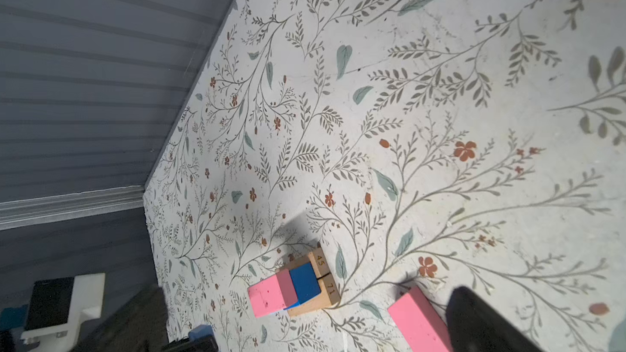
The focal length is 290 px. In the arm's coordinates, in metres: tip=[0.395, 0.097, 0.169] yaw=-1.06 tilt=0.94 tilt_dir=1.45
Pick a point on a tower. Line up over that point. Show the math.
Tower: at (301, 290)
Going straight down, the gripper lands at: (471, 218)
Gap right in the image ≈ -0.139 m
Gap up in the image ≈ -0.082 m
Image right, in the arm's axes = (cos(yaw), sin(yaw)) = (cos(-1.06), sin(-1.06)) = (0.489, -0.872)
Image up, in the arm's axes = (-sin(yaw), cos(yaw)) = (0.872, 0.489)
Move = gap right × image right + gap up × image up = -0.139 × (0.489, -0.872) + (-0.082) × (0.872, 0.489) = (-0.139, 0.081) m
Target = tip + move = (0.395, 0.097) + (-0.139, 0.081) = (0.256, 0.178) m
Length of the move = √((-0.139)² + 0.081²) = 0.161 m
Lined up before the move (within 0.02 m)? 0.161 ≥ 0.02, so no
